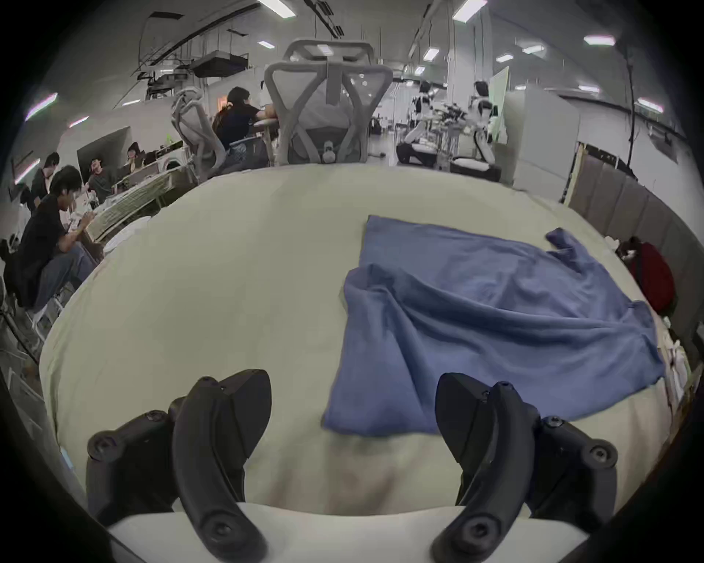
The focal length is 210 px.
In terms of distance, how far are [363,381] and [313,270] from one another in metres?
0.154

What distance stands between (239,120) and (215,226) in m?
1.373

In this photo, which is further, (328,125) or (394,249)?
(328,125)

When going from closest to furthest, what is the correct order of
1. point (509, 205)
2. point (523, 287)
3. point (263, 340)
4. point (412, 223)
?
point (263, 340) → point (523, 287) → point (412, 223) → point (509, 205)

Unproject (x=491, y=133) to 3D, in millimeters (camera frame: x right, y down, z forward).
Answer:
(1932, -2067, 1968)

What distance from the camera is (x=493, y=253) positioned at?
284 millimetres

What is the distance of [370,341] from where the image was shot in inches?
7.19

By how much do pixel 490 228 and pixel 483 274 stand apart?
7.66 inches

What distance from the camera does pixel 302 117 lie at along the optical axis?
2.220ft

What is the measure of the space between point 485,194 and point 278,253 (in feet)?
2.164

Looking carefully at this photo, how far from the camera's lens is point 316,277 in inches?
9.86

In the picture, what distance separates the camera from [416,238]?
318mm

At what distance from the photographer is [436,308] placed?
20.0cm

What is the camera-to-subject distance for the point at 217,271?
0.261 m

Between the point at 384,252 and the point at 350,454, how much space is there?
0.243 m

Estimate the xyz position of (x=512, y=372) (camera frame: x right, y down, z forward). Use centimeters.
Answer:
(15.1, 8.5, 14.7)

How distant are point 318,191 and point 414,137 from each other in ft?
11.092

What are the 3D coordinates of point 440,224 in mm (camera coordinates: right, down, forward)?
(169, -111, 367)

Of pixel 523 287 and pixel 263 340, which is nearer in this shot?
pixel 263 340

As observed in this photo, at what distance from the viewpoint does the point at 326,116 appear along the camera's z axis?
68.5 centimetres

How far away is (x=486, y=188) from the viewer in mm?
635

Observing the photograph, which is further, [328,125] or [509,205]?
[328,125]

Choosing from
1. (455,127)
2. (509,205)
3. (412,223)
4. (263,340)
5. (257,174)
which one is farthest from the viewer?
(455,127)
